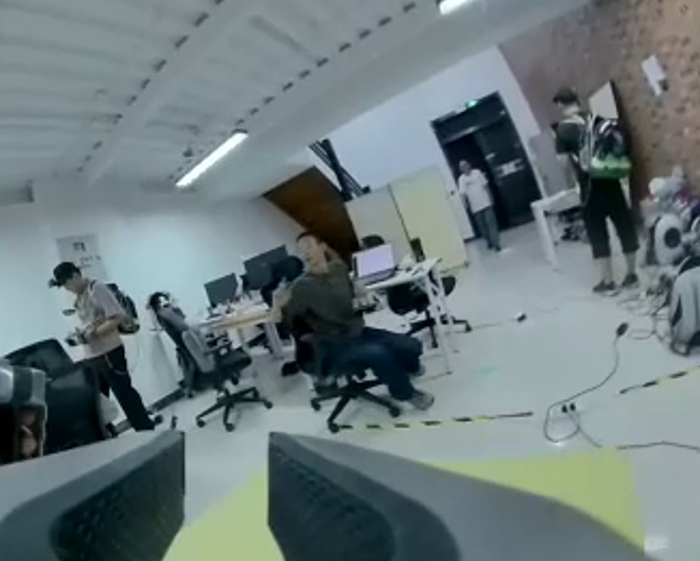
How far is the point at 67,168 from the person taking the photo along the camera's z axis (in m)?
2.448

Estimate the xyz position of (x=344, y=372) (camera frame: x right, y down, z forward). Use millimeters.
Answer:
(-16, 547, 1958)

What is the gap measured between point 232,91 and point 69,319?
289.9 centimetres

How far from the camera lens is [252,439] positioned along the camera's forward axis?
2.124m

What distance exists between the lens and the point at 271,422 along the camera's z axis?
2.325 m

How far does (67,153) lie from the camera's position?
7.344 ft

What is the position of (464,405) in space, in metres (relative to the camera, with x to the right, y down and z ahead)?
(0.706, 0.715, 1.962)

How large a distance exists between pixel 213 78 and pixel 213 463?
10.440ft

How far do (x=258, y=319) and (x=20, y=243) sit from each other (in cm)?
255.0

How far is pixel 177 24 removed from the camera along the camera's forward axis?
5.448 ft

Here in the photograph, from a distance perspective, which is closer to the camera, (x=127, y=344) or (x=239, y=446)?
(x=239, y=446)

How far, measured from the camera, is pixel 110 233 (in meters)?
2.958

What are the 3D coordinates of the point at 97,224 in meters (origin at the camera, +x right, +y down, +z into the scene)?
(-2.742, -0.660, 2.829)

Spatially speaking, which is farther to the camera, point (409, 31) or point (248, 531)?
point (409, 31)

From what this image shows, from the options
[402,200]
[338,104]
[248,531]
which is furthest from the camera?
[402,200]

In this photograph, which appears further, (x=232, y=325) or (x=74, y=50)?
(x=232, y=325)

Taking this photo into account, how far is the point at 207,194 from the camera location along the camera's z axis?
4597mm

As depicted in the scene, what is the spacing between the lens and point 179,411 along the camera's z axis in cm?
291.1

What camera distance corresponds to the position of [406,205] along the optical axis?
5996 millimetres

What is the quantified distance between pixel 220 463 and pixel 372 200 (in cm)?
524.1

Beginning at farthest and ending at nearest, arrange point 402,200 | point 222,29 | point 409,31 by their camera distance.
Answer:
point 402,200 → point 409,31 → point 222,29

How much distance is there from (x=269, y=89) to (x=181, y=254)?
2370 mm

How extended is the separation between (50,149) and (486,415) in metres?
3.974
